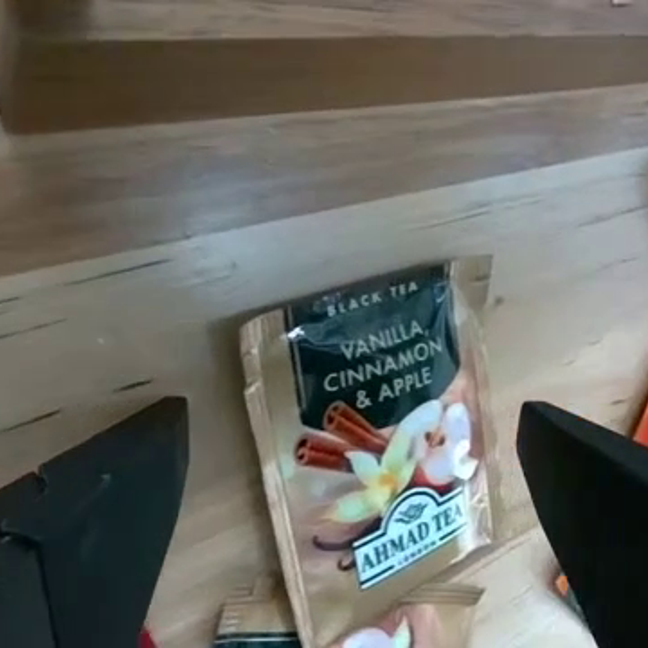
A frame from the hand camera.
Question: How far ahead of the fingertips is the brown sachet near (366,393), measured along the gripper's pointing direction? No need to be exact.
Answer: 2 cm from the fingertips.

